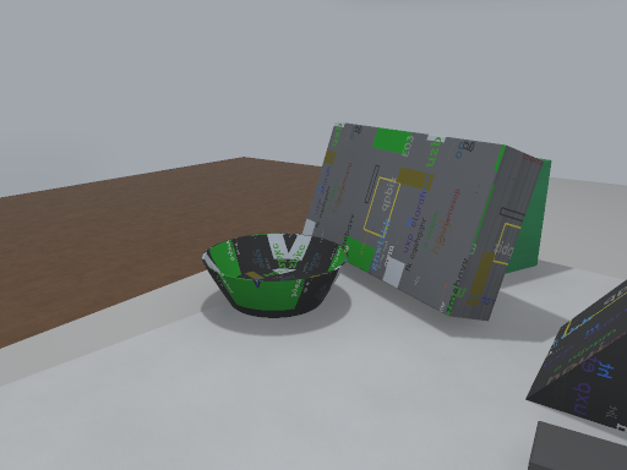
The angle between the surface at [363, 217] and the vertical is 19 deg.
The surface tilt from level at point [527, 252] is 90 deg.
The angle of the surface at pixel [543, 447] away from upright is 90 deg.
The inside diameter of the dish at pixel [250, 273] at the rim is 7.6 centimetres.
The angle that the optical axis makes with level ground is 17 deg.
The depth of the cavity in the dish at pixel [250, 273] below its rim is 1.9 centimetres.
